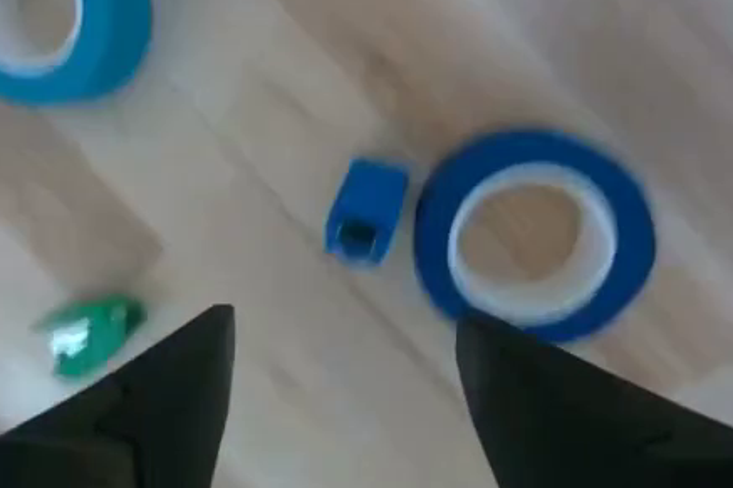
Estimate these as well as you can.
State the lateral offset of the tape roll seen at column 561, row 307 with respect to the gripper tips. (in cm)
6cm to the right, more or less.
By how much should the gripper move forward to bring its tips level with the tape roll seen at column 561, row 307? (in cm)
Around 4cm forward.
